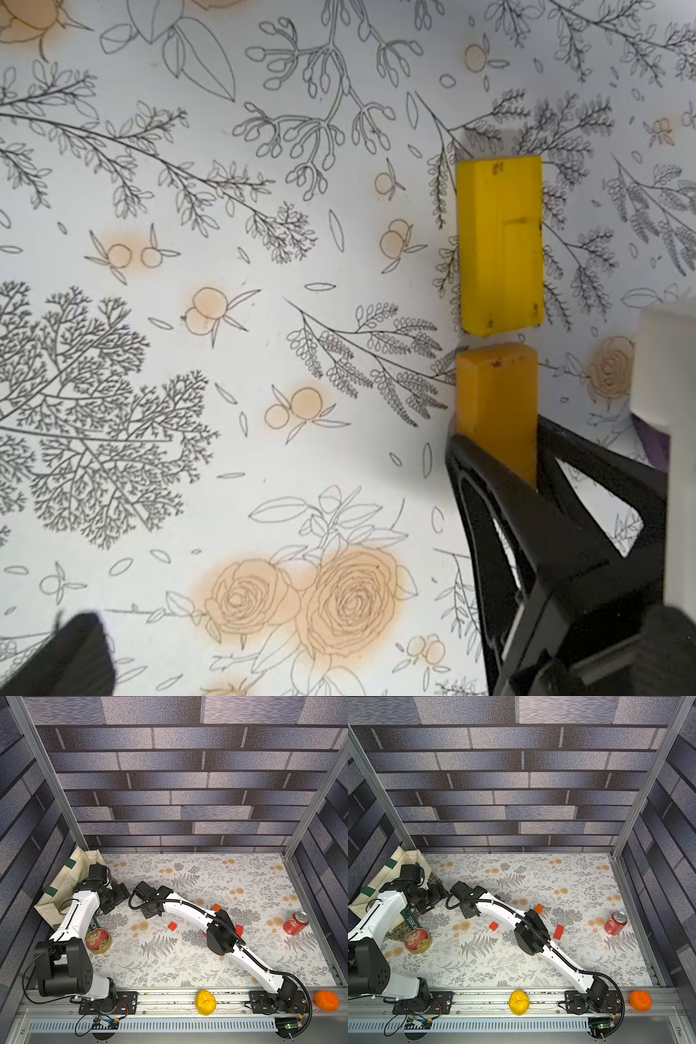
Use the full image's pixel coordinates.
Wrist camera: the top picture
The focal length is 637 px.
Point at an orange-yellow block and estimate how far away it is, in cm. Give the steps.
Location: (497, 403)
Opposite edges: (456, 412), (538, 415)
Span in the image = sqrt((538 - 456)^2 + (415 - 412)^2) = 82 px
Physical span: about 3.1 cm
Depth = focal length * physical span / span in the image = 637 * 3.1 / 82 = 24.1 cm
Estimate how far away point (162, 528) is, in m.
0.207
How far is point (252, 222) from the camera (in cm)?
20.5
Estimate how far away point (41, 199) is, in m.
0.179
